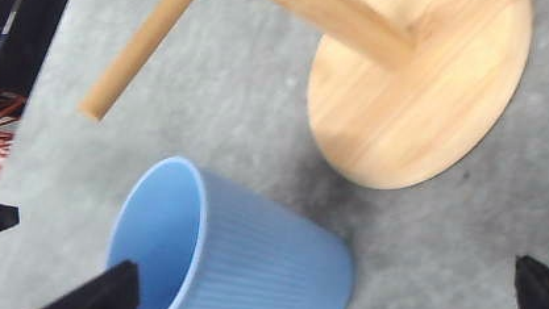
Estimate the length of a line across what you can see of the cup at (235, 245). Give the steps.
Actual span ≈ 12.0 cm
Endpoints: (109, 250), (342, 241)
Apparent span = √((342 - 109)² + (250 - 241)²) = 233 px
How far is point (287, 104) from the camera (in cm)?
41.9
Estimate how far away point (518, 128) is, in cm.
28.1
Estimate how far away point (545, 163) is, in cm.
26.5
